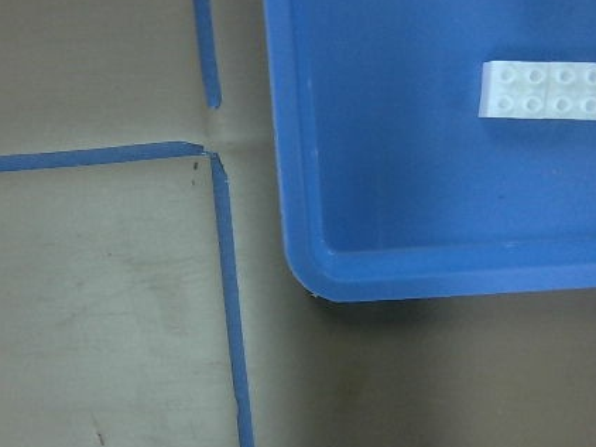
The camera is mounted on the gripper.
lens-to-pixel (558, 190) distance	0.42 metres.
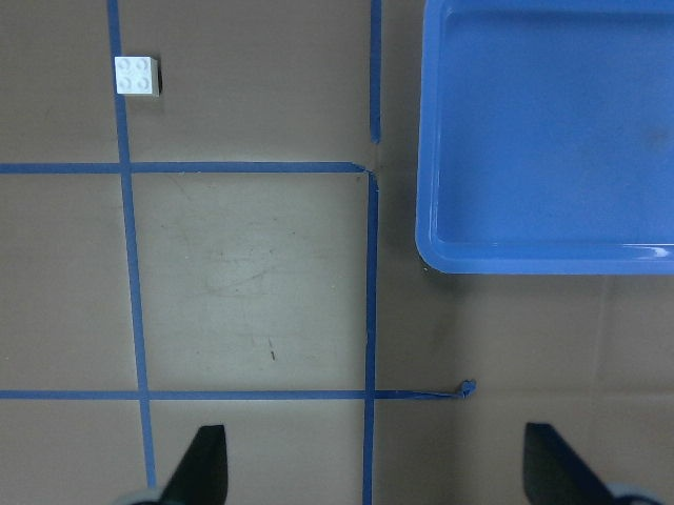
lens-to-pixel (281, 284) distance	0.50 metres.
